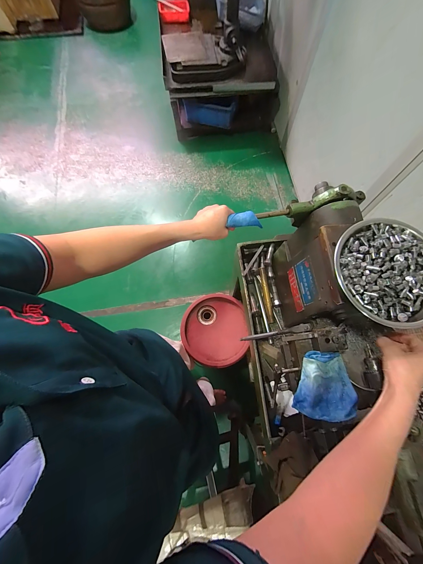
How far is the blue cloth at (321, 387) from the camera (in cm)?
39.0
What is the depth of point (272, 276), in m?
0.648
